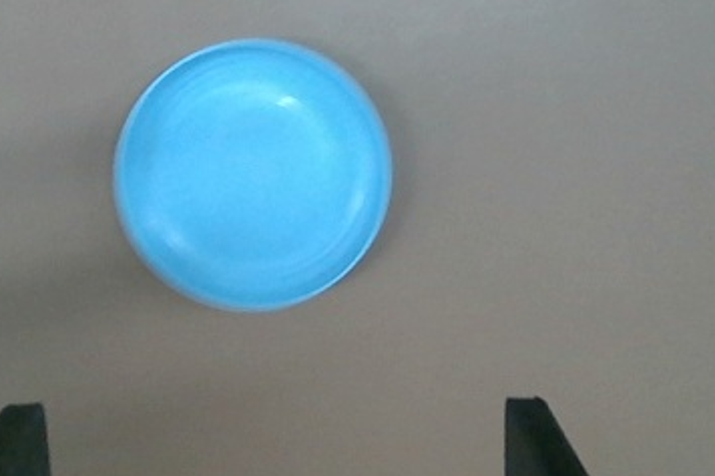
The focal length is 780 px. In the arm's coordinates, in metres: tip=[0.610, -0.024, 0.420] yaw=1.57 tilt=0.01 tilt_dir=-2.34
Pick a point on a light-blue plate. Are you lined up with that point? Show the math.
Light-blue plate: pixel (254, 147)
Where the gripper would land: (310, 148)
Gap right in the image ≈ -0.042 m
Gap up in the image ≈ 0.001 m
Image right, in the arm's axes = (cos(yaw), sin(yaw)) = (cos(1.57), sin(1.57)) = (0.001, 1.000)
Image up, in the arm's axes = (-sin(yaw), cos(yaw)) = (-1.000, 0.001)
Move = gap right × image right + gap up × image up = -0.042 × (0.001, 1.000) + 0.001 × (-1.000, 0.001) = (-0.001, -0.042) m
Target = tip + move = (0.610, -0.024) + (-0.001, -0.042) = (0.609, -0.066) m
Distance to move = √((-0.001)² + (-0.042)²) = 0.042 m
Lined up (within 0.02 m)? 0.042 ≥ 0.02, so no
